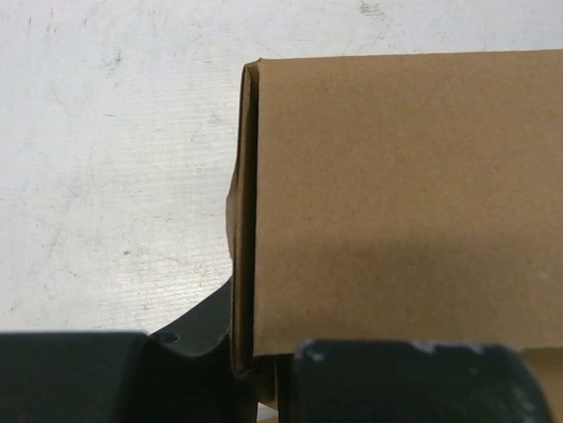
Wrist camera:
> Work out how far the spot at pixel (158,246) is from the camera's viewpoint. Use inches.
9.7in.
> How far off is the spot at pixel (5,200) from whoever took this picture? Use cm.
25.6cm.
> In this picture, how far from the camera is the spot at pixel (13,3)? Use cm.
30.3cm.
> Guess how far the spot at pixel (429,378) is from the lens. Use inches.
1.2in.
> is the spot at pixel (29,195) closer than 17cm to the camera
Nope.
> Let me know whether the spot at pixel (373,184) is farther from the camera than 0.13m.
Nope.
